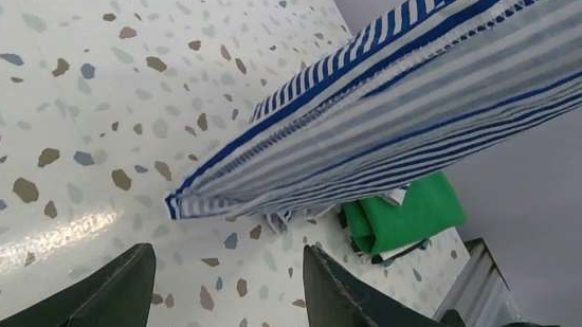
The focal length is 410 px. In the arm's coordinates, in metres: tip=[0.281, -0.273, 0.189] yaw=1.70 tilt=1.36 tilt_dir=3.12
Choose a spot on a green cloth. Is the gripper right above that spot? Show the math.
Green cloth: at (381, 225)
Where the gripper would land: (79, 318)
Error right in the image: about 0.273 m
Error up in the image: about 0.111 m
Image right, in the arm's axes = (cos(yaw), sin(yaw)) = (cos(1.70), sin(1.70)) = (-0.129, 0.992)
Image up, in the arm's axes = (-sin(yaw), cos(yaw)) = (-0.992, -0.129)
Move = error right * image right + error up * image up = 0.273 * (-0.129, 0.992) + 0.111 * (-0.992, -0.129) = (-0.145, 0.256) m
Goal = tip + move = (0.281, -0.273) + (-0.145, 0.256) = (0.136, -0.017) m
Length of the move = sqrt((-0.145)^2 + 0.256^2) = 0.294 m
Lined up (within 0.02 m)? 0.294 >= 0.02, so no
